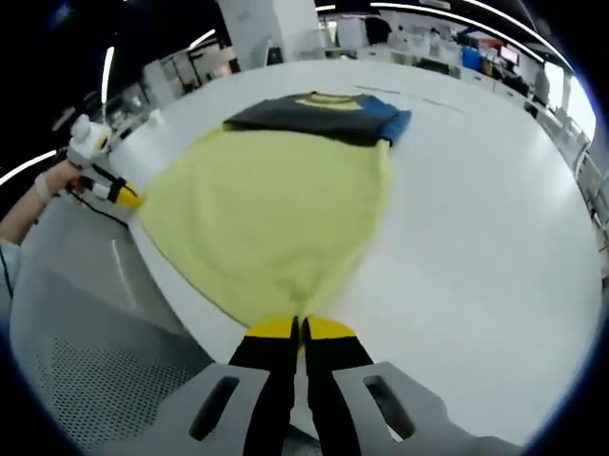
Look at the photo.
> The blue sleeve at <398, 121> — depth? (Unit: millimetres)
It's roughly 247 mm from the lens.
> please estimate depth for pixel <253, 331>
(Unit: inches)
Somewhere near 3.7 in.
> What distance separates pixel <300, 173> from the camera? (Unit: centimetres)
Approximately 22.0 cm.
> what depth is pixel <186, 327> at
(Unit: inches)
Approximately 5.4 in.
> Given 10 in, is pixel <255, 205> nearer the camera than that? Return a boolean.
true
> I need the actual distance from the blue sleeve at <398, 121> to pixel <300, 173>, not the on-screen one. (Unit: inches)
They're about 7.1 in apart.
